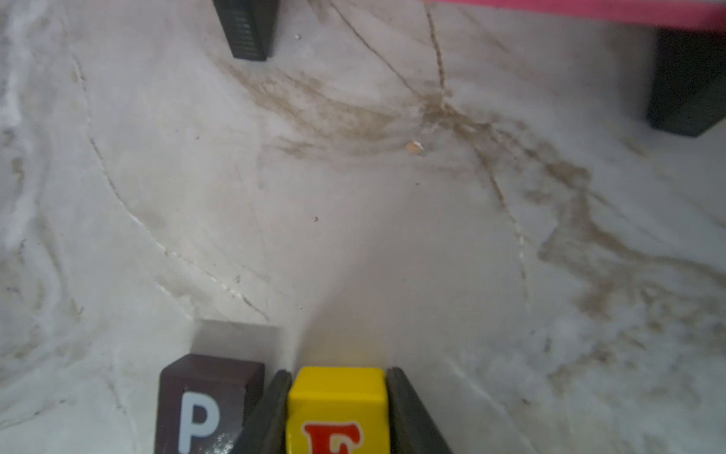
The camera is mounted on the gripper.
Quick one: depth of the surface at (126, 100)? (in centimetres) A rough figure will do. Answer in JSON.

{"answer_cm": 11}

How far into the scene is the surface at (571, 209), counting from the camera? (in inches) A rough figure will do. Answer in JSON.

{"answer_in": 4}

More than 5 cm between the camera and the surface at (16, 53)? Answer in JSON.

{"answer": true}

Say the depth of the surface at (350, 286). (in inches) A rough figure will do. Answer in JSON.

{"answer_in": 4}

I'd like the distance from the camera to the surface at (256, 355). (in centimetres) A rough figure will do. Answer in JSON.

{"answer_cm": 10}

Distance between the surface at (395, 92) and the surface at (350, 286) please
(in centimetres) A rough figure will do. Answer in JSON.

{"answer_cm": 7}

